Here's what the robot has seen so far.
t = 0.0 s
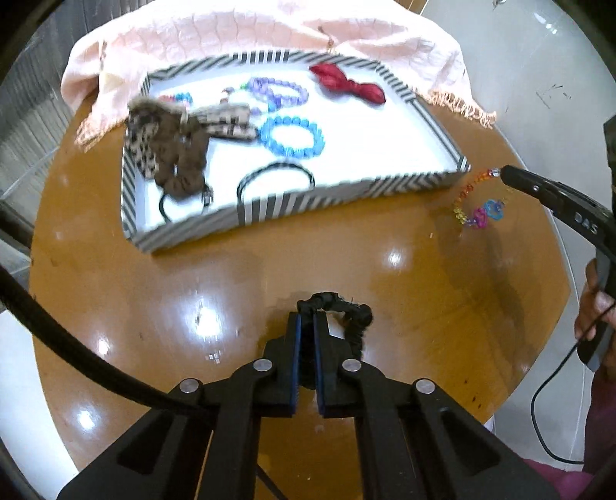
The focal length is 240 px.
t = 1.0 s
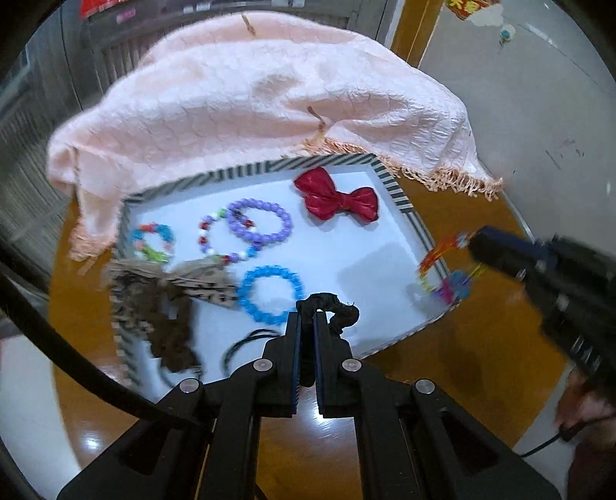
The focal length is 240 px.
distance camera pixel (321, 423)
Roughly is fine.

I'd say 18 cm.

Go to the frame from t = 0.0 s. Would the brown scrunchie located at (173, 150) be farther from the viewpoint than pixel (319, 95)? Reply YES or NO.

NO.

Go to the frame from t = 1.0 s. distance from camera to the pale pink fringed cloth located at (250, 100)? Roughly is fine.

Estimated at 24 cm.

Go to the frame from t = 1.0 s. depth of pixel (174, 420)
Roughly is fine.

The depth is 4 cm.

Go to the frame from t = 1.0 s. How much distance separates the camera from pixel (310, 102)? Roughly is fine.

Around 29 cm.

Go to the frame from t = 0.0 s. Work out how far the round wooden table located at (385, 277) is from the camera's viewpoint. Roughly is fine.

The camera is 18 cm from the round wooden table located at (385, 277).

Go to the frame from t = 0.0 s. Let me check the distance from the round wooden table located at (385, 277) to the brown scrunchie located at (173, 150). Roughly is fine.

That's roughly 20 cm.

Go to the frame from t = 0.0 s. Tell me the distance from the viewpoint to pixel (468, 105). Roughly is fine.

Estimated at 32 cm.

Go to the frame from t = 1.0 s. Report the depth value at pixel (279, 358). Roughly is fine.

I'd estimate 8 cm.

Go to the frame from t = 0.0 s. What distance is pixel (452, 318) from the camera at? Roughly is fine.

That's 18 cm.

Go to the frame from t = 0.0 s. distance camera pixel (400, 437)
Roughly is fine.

4 cm or so.

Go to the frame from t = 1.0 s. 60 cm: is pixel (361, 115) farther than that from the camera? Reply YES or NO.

NO.

